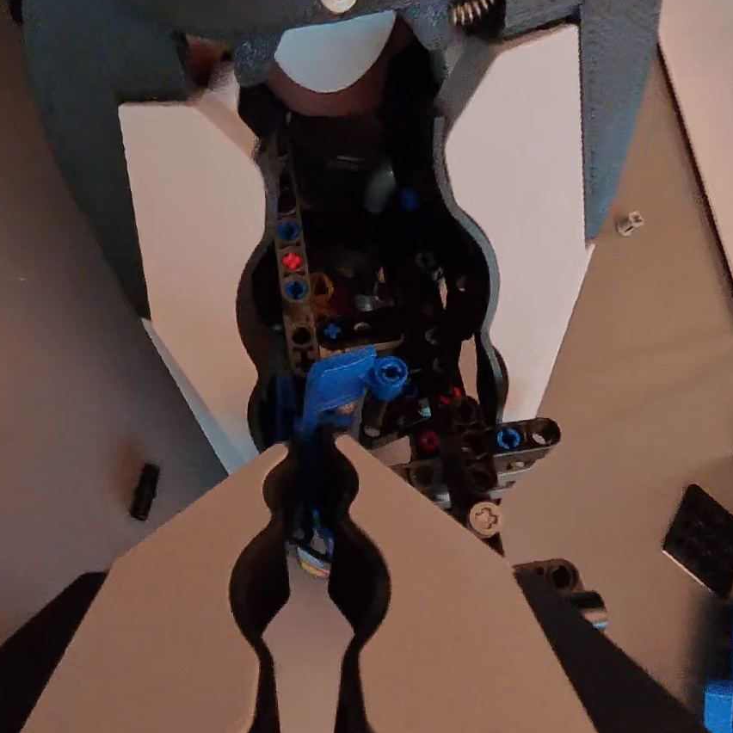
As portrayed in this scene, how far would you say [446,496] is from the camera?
0.15m

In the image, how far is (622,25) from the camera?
0.13m

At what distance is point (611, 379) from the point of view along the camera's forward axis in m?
0.28

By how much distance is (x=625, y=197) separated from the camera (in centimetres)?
32.7

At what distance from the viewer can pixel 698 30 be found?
1.270 ft

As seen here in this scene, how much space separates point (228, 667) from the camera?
73 millimetres

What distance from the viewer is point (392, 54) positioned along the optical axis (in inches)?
6.30

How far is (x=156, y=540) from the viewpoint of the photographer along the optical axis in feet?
0.31

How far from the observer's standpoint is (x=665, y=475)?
0.28 metres
